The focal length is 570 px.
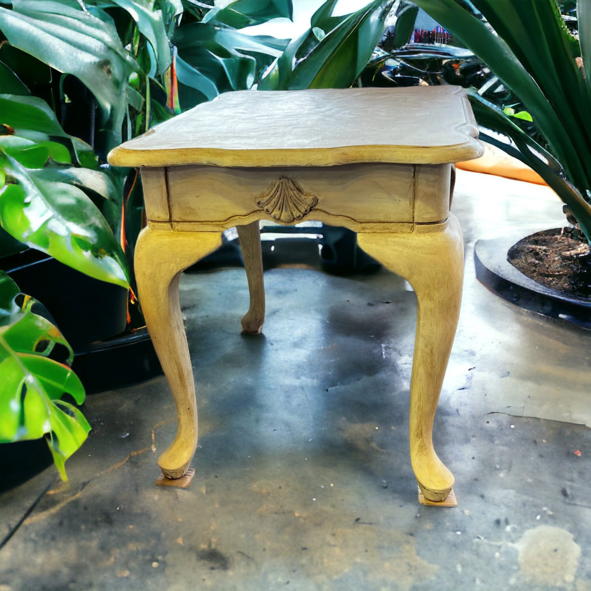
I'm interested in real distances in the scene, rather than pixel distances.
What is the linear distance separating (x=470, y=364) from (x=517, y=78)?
0.58 m

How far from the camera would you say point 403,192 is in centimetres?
71

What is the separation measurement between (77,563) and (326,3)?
115cm

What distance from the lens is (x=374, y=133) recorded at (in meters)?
0.72

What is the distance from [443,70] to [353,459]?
1018 millimetres

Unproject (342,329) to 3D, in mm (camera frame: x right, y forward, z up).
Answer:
(115, 1380, -83)

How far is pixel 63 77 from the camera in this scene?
885 millimetres

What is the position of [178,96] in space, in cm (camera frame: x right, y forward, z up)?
(-26, 128, 45)

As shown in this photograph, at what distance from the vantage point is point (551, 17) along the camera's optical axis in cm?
101

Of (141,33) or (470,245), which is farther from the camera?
(470,245)

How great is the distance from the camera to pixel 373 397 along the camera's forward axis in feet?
3.66

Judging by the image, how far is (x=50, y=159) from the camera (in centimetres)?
83

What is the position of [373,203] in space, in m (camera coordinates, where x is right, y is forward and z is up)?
(0.10, 0.72, 0.12)

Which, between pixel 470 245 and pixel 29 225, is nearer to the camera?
pixel 29 225

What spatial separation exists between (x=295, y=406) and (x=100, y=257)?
543 mm

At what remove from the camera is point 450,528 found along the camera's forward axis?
0.82 metres

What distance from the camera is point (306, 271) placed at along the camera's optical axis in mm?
1722

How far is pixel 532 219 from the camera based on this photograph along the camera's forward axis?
6.81 ft

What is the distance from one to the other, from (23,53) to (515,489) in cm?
103

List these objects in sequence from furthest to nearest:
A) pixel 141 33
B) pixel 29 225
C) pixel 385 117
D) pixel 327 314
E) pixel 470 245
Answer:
pixel 470 245
pixel 327 314
pixel 141 33
pixel 385 117
pixel 29 225

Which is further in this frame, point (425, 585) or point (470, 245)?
point (470, 245)

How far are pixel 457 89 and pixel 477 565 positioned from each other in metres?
0.80

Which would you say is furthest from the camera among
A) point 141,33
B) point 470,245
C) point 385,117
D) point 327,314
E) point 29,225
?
point 470,245
